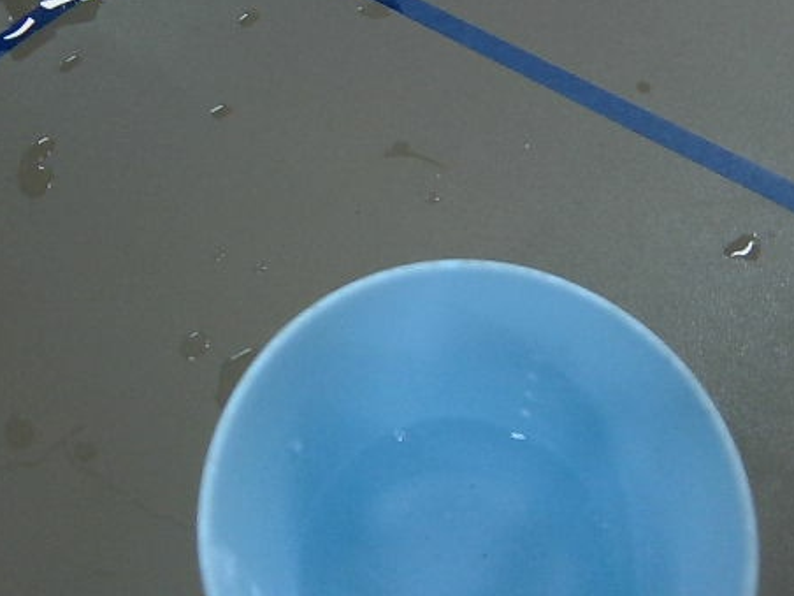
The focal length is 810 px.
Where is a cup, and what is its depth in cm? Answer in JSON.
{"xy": [473, 487], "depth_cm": 18.3}
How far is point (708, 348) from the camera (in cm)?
21.6
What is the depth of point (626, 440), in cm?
14.3
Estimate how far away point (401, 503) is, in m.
0.183
